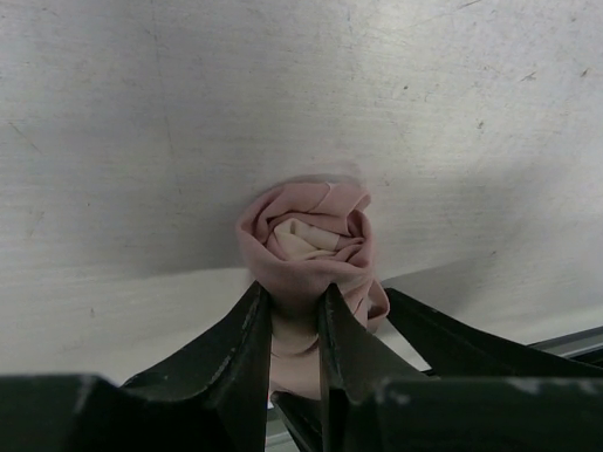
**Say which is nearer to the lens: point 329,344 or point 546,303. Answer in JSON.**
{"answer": "point 329,344"}

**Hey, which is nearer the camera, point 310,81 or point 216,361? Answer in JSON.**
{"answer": "point 216,361"}

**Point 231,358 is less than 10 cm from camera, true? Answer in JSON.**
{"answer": true}

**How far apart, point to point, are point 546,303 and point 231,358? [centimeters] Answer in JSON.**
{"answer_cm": 25.9}

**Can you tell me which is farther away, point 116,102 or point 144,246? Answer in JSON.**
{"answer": "point 144,246"}

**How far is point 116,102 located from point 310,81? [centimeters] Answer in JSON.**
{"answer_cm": 4.7}

